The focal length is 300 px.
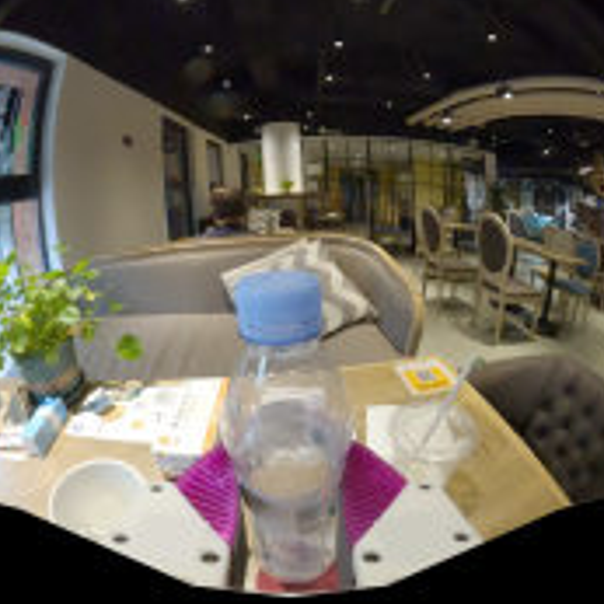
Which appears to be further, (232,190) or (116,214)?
(116,214)

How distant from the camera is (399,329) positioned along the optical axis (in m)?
1.080

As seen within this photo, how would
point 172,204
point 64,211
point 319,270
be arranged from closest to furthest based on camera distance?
point 319,270
point 64,211
point 172,204

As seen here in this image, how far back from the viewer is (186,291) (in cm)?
137.9

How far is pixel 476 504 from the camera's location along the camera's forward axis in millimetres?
246

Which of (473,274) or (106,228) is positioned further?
(473,274)

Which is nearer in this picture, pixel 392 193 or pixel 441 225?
pixel 441 225

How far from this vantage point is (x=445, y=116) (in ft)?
13.311

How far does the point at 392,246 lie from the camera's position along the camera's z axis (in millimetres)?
5843

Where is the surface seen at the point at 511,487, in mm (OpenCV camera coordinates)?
(265, 223, 252)

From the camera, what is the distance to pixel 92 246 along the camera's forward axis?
1811 mm

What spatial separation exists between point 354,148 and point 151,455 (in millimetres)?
6466

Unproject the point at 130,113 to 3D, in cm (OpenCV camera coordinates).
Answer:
(-159.8, -183.9, 212.7)

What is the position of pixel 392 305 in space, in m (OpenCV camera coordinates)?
(0.346, 0.010, 1.131)

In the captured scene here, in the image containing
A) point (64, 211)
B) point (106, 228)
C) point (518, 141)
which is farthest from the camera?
point (518, 141)

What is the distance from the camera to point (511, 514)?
0.213m

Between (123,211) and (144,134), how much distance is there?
0.973 meters

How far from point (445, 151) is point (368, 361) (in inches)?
253.51

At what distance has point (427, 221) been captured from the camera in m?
2.657

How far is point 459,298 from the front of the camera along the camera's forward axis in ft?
10.126

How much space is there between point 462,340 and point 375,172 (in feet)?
15.510

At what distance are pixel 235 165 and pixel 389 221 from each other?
11.099 ft

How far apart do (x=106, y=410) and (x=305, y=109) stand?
5544 millimetres
